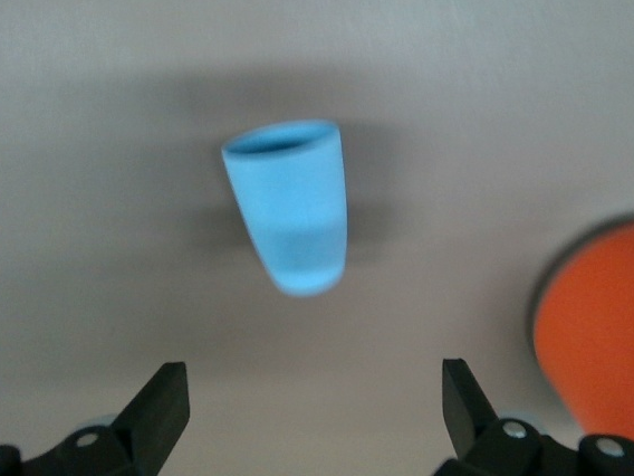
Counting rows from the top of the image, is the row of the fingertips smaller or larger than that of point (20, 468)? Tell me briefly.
The row number is smaller for the fingertips.
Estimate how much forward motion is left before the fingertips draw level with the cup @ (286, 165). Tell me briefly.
Approx. 11 centimetres.
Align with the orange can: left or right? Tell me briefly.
Right, judging by the image.
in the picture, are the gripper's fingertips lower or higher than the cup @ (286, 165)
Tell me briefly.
In the picture, the gripper's fingertips appear lower than the cup @ (286, 165).
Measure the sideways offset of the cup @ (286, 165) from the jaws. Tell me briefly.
For the cup @ (286, 165): 2 centimetres to the left.
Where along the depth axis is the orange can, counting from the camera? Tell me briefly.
Around 28 centimetres.
